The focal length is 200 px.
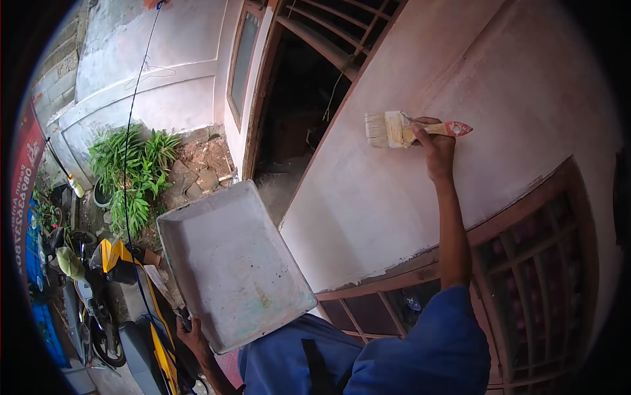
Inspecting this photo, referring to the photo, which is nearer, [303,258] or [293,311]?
[293,311]

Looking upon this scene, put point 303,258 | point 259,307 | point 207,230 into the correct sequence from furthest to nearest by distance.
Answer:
point 303,258 > point 207,230 > point 259,307

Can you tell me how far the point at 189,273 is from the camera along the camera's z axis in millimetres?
377

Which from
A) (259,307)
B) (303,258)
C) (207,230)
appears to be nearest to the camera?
(259,307)

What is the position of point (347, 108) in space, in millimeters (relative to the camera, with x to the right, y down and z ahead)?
(84, -284, 588)

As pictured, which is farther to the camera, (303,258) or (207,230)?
(303,258)

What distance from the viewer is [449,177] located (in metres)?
0.30

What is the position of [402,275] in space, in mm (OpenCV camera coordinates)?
(275, 260, 613)

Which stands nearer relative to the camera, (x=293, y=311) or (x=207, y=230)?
(x=293, y=311)

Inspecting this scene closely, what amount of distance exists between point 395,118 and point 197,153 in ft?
8.12

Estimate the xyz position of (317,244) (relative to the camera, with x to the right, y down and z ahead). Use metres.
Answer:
(-0.016, 0.233, 1.016)

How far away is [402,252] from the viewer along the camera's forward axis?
22.97 inches

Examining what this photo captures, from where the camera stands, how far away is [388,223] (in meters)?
0.60

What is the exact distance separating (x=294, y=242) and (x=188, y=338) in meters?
0.99

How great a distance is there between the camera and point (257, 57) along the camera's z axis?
3.286 ft

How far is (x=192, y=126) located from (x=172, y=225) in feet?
7.02

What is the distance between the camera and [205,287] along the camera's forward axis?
1.247 feet

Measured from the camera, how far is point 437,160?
29.8 centimetres

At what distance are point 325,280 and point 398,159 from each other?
32.27 inches

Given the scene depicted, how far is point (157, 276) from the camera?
0.875ft

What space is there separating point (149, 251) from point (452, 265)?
2414mm

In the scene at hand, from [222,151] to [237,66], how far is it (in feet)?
3.69

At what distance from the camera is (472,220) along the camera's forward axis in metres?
0.37
